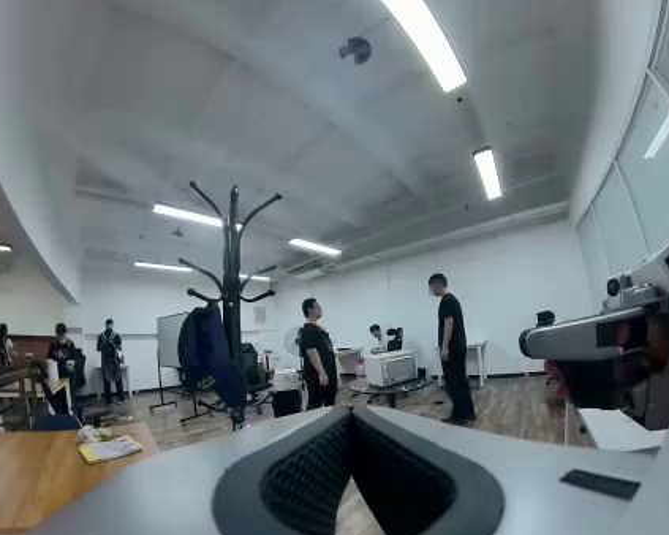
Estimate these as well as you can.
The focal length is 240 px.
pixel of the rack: <231, 299>
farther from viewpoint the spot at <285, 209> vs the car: Car not visible.
